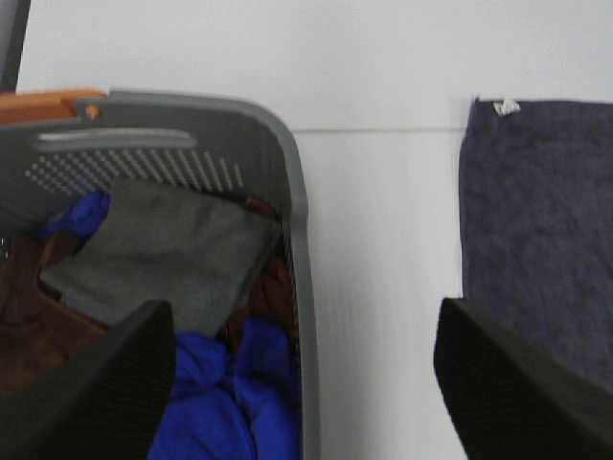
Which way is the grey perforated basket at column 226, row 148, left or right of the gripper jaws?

Left.

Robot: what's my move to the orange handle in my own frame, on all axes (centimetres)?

15.8 cm left, then 2.6 cm up, then 21.2 cm forward.

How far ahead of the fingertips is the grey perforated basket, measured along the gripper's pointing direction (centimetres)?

24.9 cm.

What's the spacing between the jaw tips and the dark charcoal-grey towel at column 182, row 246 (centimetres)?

30.7 cm.

